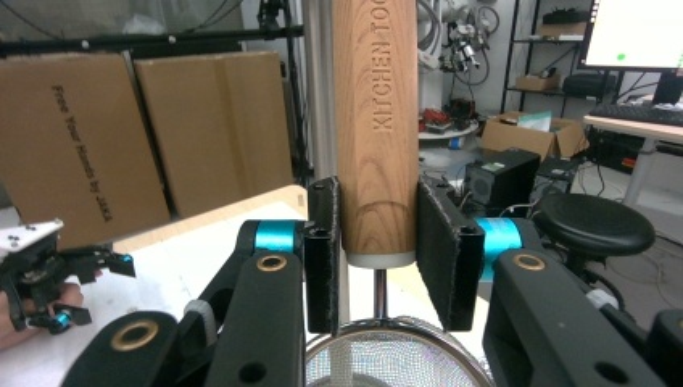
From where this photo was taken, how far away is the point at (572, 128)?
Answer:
Estimated at 239.4 centimeters.
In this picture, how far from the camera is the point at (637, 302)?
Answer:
Close to 132.9 centimeters.
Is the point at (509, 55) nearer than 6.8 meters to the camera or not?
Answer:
yes
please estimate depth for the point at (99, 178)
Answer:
Close to 184.3 centimeters.
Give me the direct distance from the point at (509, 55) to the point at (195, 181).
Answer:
I get 276.0 centimeters.
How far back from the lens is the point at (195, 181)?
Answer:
About 204.5 centimeters.
